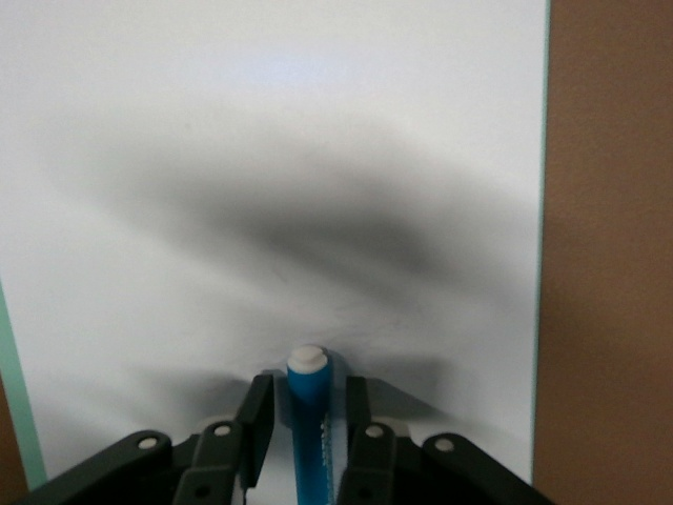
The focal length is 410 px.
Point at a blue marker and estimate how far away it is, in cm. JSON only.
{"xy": [310, 422], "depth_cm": 15.3}
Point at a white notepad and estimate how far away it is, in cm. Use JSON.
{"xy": [317, 158], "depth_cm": 14.6}
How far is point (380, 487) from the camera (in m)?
0.088
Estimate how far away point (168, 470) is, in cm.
10.6
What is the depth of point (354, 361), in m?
0.161
